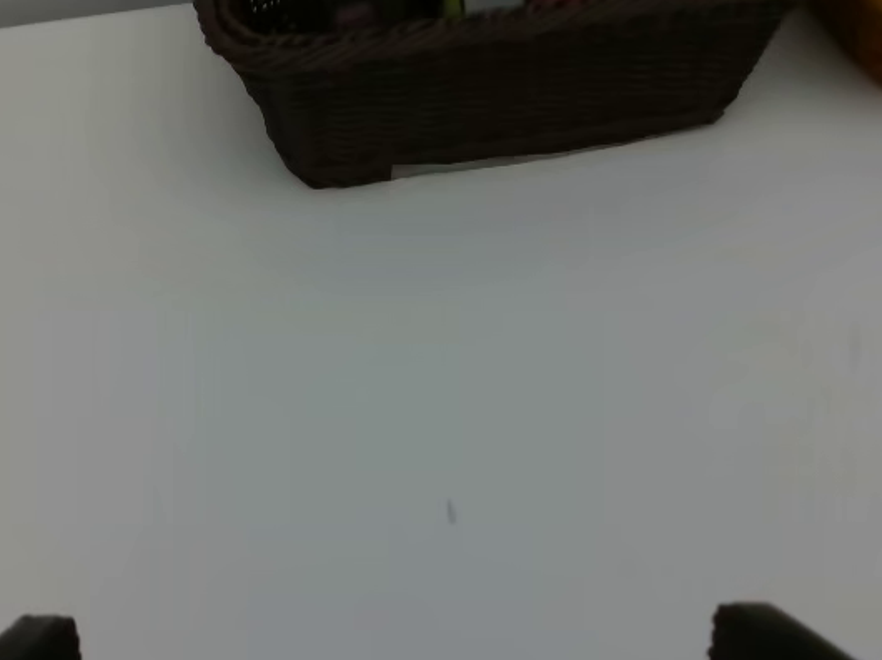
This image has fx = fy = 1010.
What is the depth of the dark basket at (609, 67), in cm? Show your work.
Real span ≈ 24.7 cm
Edges: (247, 89), (739, 89)
Apparent span = 739 - 247 = 492 px
Depth = focal length * real span / apparent span = 1010 * 24.7 / 492 = 50.7 cm
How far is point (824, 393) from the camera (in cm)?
43.0
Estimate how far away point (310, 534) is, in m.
0.400
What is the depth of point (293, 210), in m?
0.508
